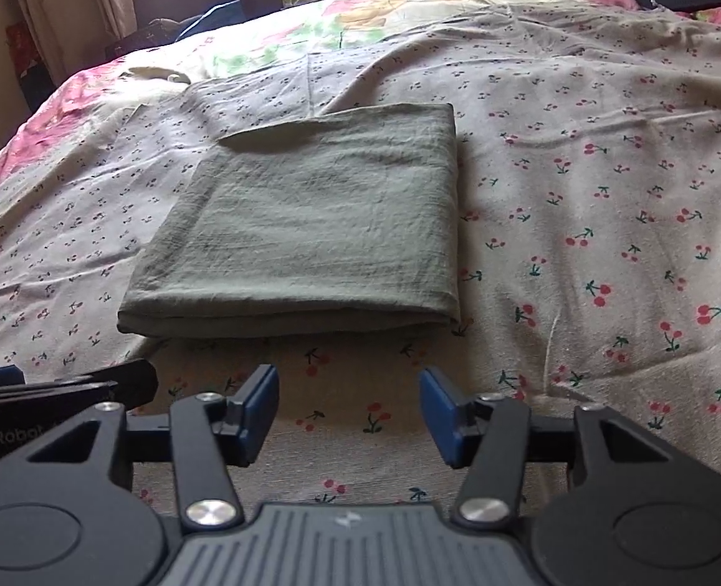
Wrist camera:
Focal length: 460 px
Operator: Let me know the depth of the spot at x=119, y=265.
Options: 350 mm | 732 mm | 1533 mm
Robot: 350 mm
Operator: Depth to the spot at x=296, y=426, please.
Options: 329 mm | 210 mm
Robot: 210 mm
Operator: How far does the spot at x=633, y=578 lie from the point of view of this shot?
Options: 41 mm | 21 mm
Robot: 41 mm
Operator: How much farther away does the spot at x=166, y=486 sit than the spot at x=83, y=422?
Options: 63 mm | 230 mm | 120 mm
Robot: 120 mm
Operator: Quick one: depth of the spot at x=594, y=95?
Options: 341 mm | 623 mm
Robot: 341 mm
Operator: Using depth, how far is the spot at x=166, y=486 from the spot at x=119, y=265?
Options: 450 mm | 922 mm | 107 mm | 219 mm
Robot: 219 mm
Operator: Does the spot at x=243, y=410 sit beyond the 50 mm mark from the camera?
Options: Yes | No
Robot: Yes
